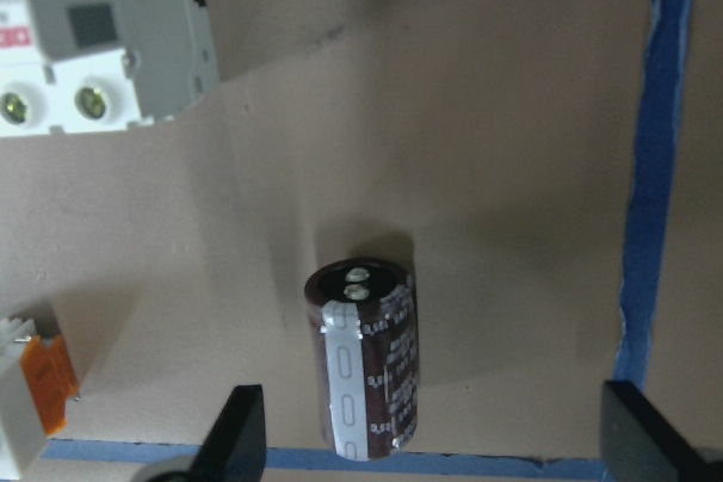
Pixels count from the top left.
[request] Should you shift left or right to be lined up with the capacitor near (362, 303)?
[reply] left
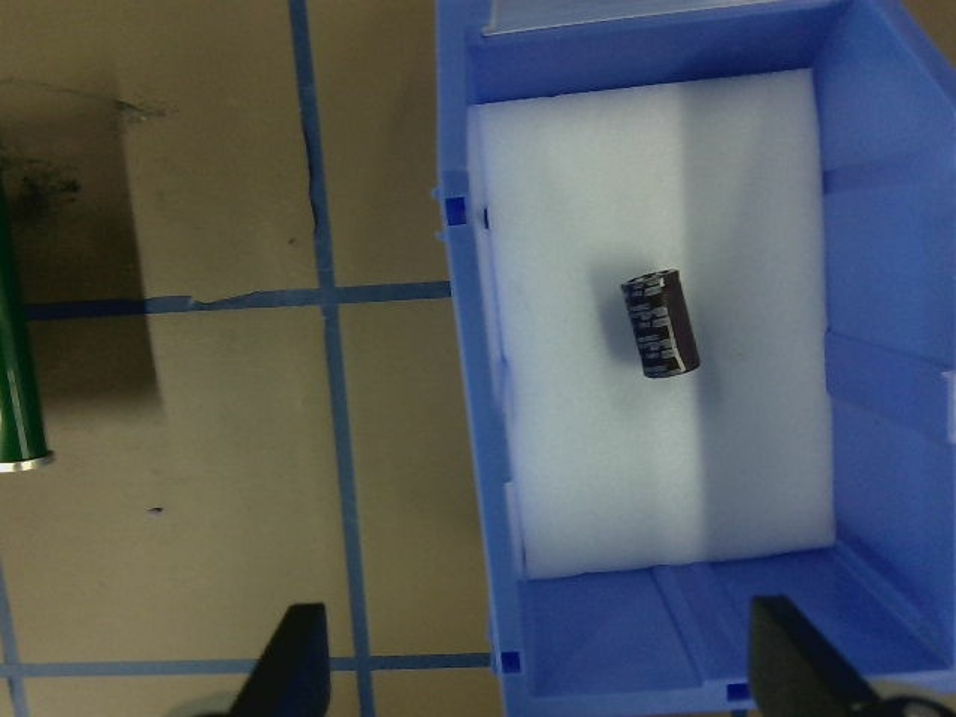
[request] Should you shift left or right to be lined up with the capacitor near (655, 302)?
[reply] right
